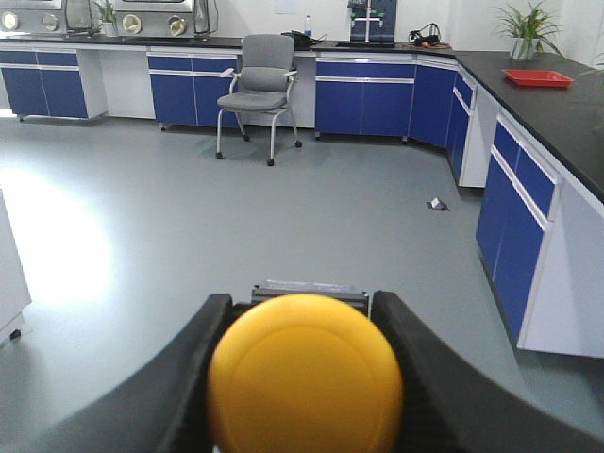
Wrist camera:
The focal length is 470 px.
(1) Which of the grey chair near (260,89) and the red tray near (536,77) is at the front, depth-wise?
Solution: red tray
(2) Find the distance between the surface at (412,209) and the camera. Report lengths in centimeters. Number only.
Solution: 273
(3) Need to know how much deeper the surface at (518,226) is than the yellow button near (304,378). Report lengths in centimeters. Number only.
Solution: 155
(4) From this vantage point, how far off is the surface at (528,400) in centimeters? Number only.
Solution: 146
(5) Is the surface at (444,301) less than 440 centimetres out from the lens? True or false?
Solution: true
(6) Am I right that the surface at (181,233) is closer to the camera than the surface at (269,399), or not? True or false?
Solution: false
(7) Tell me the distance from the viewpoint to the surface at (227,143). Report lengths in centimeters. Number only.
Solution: 391
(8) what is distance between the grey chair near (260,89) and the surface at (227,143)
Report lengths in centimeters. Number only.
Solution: 53
